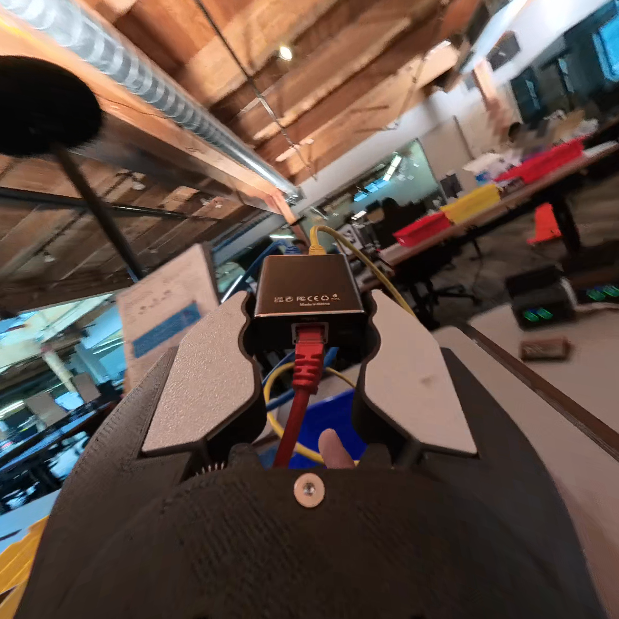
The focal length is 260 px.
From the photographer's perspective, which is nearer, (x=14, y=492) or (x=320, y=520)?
(x=320, y=520)

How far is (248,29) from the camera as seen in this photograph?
2.575m

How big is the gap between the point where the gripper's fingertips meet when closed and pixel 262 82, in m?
4.651

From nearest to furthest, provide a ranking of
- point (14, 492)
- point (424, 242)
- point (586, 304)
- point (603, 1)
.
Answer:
point (586, 304) → point (424, 242) → point (14, 492) → point (603, 1)

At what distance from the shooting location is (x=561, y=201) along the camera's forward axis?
1.655 meters

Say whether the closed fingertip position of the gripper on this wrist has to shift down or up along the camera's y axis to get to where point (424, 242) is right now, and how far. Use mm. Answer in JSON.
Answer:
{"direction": "up", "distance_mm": 394}

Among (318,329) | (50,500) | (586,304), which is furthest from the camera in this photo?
(50,500)

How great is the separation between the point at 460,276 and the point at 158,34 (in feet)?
12.629

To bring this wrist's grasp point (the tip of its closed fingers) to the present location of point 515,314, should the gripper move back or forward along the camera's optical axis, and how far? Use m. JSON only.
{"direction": "forward", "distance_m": 0.316}

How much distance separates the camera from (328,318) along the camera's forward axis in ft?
0.365

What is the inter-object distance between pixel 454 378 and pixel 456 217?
1833 mm

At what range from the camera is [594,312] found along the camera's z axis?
41.4 cm

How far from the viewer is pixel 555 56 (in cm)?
431.5

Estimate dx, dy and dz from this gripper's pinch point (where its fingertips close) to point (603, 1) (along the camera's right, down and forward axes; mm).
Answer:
(4502, -4712, 3839)

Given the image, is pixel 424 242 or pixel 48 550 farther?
pixel 424 242

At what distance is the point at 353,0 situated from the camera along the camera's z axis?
10.245 ft

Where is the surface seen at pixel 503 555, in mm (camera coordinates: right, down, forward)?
(32, 40, 42)

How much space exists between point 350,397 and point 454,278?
319.9 cm

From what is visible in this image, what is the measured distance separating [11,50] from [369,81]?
15.866ft

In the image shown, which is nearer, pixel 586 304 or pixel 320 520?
pixel 320 520

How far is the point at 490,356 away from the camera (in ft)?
1.447

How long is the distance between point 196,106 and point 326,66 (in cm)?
234.6

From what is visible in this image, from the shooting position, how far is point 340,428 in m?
0.385

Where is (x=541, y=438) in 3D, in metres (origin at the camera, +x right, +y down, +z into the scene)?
(0.252, 0.141, 0.282)

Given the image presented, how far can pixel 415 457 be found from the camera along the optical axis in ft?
0.206

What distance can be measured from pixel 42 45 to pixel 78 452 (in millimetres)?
4354

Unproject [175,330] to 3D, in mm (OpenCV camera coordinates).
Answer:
(-322, 51, 622)
